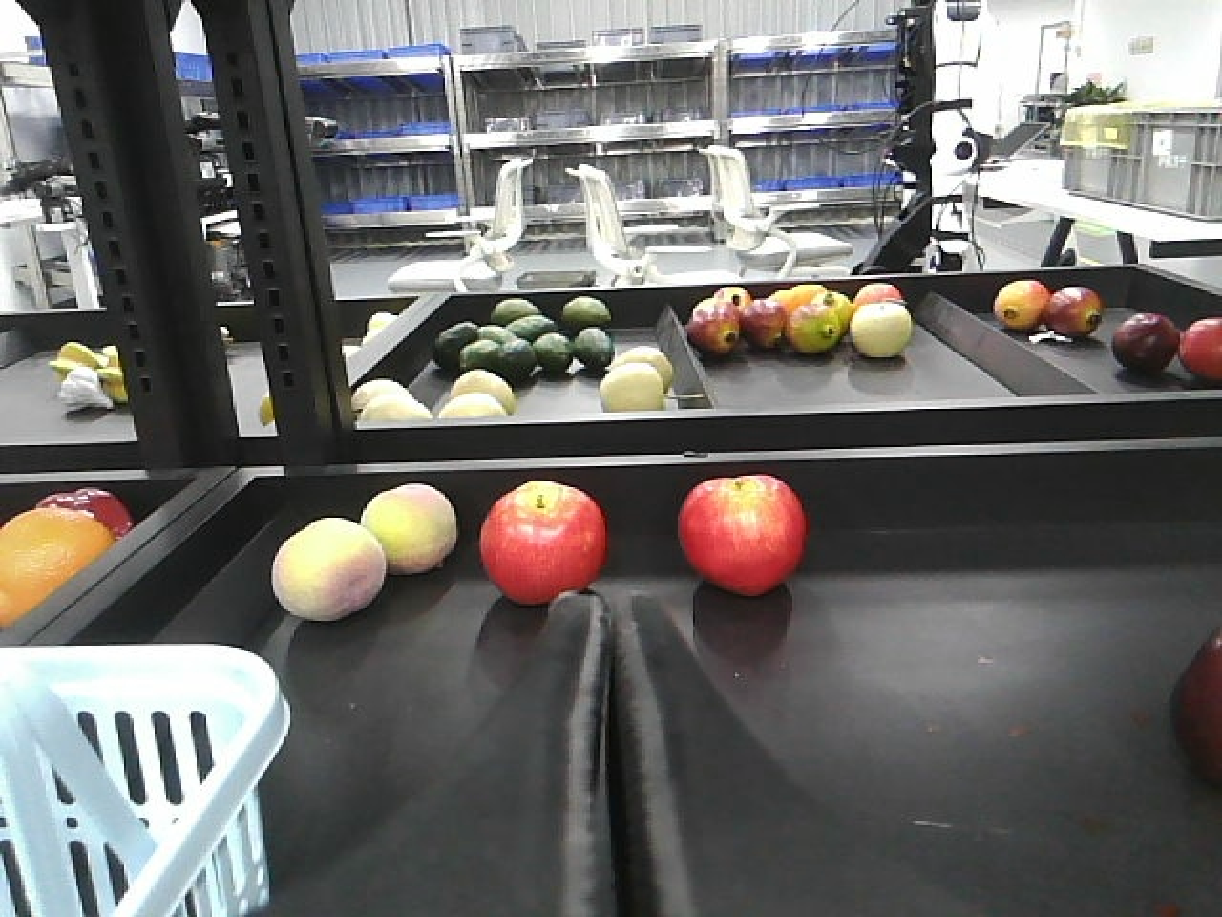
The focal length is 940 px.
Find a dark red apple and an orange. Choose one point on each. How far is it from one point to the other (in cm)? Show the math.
Dark red apple: pixel (1142, 342), depth ~ 116.9 cm
Orange: pixel (48, 543), depth ~ 71.7 cm
Gap across the image ~ 109.3 cm
Depth gap = 116.9 - 71.7 = 45.2 cm
Total distance = sqrt(gap across the image**2 + depth gap**2) = sqrt(109.3**2 + 45.2**2) = 118.3 cm
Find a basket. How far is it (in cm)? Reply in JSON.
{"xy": [138, 749], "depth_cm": 41.0}
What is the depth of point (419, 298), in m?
1.561
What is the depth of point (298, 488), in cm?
84.4
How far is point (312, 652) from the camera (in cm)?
69.0
